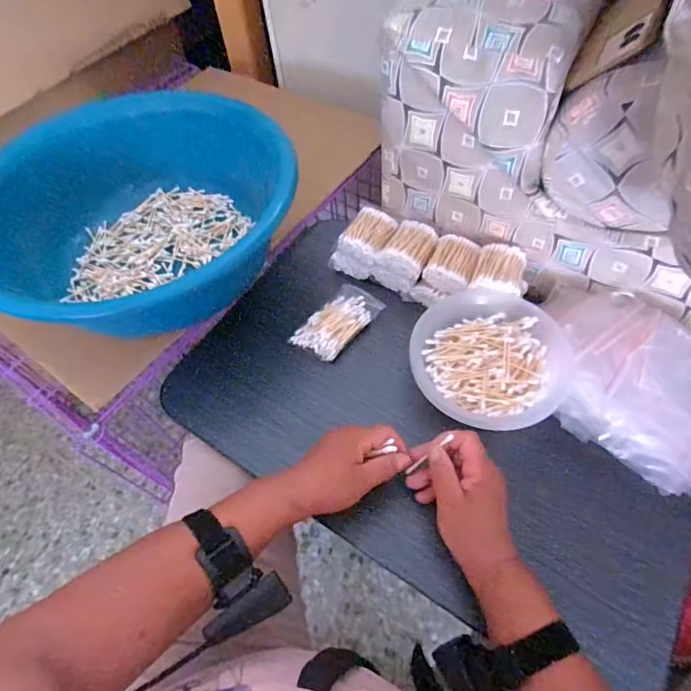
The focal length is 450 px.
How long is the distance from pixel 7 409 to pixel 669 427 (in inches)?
55.30

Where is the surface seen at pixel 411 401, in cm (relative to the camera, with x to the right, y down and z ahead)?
(8.3, 7.0, 56.7)

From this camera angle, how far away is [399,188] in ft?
1.965

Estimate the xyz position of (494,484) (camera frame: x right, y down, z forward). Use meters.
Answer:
(0.137, 0.127, 0.415)

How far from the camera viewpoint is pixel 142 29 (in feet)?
2.991

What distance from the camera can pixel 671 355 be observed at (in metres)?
0.497

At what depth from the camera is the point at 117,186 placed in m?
0.696

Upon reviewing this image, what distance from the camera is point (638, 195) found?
1.462 ft

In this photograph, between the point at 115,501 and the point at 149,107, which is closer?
the point at 149,107

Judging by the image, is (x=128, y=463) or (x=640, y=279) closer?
(x=640, y=279)

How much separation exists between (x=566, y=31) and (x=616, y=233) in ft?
0.691

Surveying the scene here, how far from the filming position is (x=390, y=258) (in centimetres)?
58.4

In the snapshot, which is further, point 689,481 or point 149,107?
point 149,107

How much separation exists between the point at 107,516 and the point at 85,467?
0.415 feet

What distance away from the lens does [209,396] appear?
0.579 metres

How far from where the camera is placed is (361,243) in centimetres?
60.1

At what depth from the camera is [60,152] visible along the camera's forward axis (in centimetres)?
62.0

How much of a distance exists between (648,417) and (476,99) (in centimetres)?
37.5

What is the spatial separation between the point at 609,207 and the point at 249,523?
47.7 cm

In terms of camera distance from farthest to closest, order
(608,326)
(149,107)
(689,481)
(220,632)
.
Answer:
(149,107) → (608,326) → (689,481) → (220,632)

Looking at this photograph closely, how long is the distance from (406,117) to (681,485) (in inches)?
19.17

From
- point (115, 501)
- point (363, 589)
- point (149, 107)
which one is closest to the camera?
point (149, 107)

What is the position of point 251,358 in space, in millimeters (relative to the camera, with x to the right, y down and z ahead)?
(-126, 17, 603)
